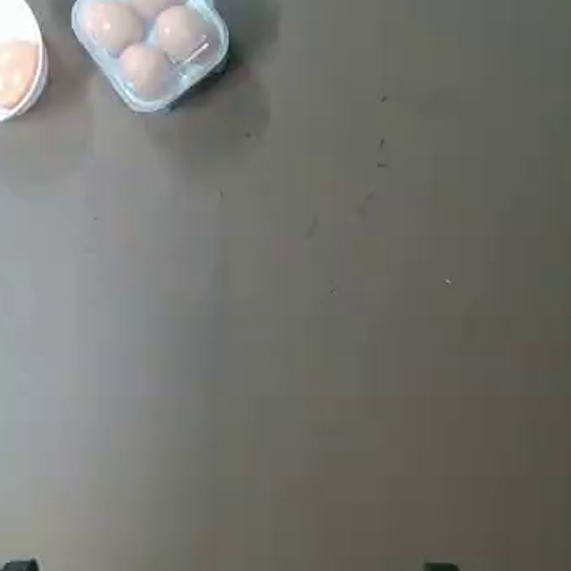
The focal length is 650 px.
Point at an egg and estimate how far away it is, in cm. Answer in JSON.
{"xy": [112, 24], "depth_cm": 49.9}
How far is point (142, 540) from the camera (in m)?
0.634
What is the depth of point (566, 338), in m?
0.593
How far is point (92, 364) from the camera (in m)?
0.605
